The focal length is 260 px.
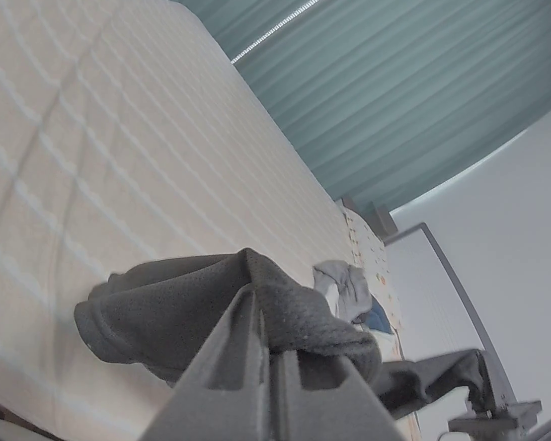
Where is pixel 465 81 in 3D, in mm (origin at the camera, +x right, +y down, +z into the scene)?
(1363, -890, 1406)

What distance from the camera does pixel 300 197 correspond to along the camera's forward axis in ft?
3.749

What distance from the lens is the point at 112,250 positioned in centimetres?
32.9

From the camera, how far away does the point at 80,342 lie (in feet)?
0.823

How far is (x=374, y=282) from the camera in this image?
127.6cm

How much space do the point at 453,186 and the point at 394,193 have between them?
48.0 centimetres

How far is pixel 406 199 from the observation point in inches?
80.58

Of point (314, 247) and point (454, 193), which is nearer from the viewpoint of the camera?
point (314, 247)

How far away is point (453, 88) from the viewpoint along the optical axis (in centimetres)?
145.2

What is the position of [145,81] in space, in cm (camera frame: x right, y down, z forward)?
(-31.4, -31.6, 51.8)

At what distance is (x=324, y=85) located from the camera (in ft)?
5.064

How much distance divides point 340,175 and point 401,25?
1.150 meters

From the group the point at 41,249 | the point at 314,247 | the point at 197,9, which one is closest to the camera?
the point at 41,249

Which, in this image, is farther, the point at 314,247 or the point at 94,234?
the point at 314,247

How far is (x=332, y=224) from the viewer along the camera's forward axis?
4.516 ft

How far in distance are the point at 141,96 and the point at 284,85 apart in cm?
129.6

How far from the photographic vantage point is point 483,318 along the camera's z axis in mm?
1108

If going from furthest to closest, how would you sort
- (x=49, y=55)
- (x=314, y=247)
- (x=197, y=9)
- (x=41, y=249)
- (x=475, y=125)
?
1. (x=475, y=125)
2. (x=197, y=9)
3. (x=314, y=247)
4. (x=49, y=55)
5. (x=41, y=249)

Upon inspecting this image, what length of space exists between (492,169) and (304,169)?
4.886ft

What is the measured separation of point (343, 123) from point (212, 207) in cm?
143.4

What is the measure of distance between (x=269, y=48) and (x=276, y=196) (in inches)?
44.69

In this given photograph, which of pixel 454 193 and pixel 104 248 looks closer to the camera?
pixel 104 248

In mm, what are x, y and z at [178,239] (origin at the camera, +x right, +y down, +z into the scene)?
(-168, 38, 448)
